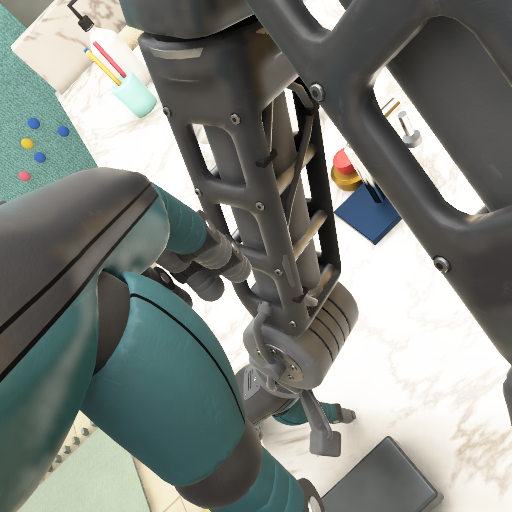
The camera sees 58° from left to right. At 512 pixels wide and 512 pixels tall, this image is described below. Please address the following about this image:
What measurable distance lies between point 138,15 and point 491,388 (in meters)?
0.46

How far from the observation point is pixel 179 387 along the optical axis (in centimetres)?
9.0

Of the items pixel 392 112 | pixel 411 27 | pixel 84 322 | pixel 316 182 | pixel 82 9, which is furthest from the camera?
pixel 82 9

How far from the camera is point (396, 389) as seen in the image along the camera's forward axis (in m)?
0.52

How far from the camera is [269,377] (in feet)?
1.14

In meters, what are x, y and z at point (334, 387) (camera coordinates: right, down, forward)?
(0.095, 0.159, 0.562)

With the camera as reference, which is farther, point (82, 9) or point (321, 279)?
point (82, 9)

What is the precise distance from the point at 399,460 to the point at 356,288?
22.4 centimetres

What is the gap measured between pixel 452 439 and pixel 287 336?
0.850 feet

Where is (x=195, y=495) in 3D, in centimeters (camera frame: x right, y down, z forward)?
(-1.3, 5.3, 10.2)

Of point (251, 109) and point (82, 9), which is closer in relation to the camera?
point (251, 109)

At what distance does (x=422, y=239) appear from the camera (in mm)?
133

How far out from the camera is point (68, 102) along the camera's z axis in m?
1.60

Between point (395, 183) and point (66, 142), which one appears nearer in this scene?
point (395, 183)

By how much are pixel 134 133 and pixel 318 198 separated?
3.328 ft

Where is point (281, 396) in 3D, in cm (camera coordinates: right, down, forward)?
(2.3, 12.4, 41.0)

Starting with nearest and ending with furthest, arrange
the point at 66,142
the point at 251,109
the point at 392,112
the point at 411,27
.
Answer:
1. the point at 411,27
2. the point at 251,109
3. the point at 392,112
4. the point at 66,142

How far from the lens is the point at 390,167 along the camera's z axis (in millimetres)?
126

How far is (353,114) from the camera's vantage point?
125 mm

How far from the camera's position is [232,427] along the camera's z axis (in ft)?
0.33

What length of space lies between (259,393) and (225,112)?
0.990ft

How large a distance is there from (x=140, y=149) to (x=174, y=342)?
1118 mm

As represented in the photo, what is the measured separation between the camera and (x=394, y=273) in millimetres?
595
